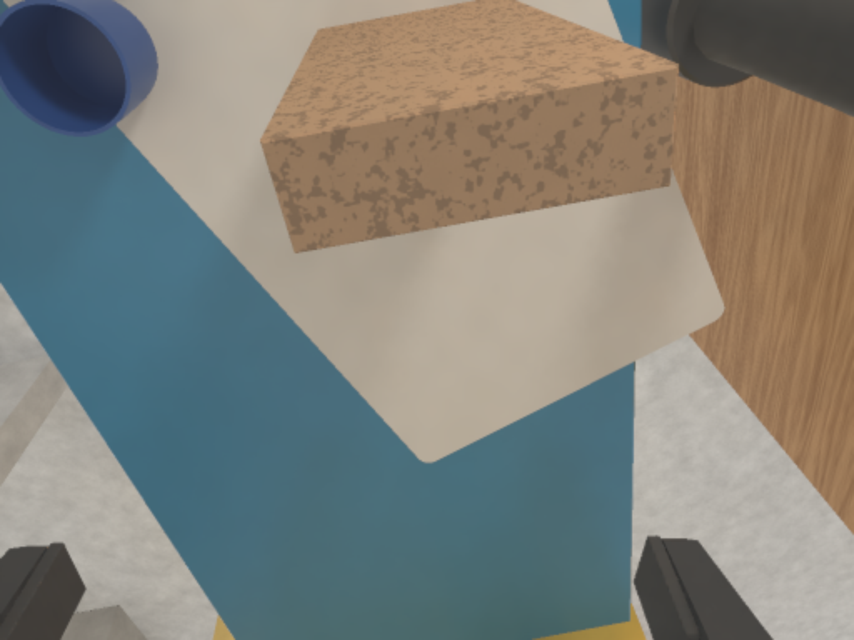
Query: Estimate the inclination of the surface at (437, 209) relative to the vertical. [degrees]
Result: 90
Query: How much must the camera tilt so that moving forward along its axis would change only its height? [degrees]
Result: 33
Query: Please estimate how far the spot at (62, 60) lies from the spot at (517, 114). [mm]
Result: 351
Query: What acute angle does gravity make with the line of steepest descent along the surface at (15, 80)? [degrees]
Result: 1
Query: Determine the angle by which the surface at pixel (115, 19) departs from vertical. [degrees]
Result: 2
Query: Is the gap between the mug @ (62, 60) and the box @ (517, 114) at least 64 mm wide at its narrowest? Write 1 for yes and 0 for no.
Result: 1
